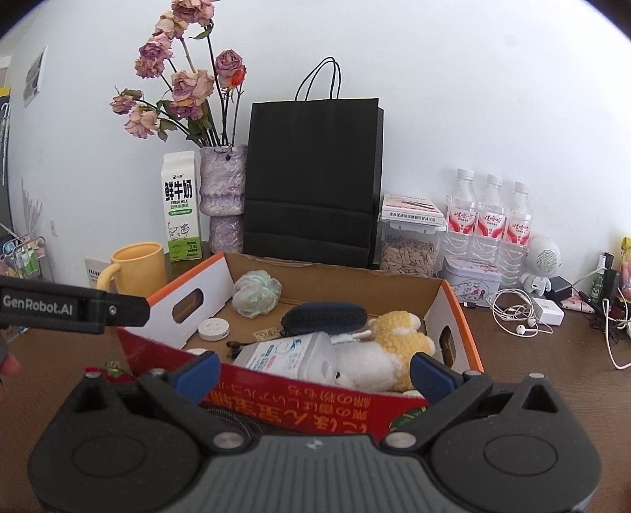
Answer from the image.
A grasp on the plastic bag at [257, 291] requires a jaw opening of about 6.2 cm.
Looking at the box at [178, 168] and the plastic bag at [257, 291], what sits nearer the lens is the plastic bag.
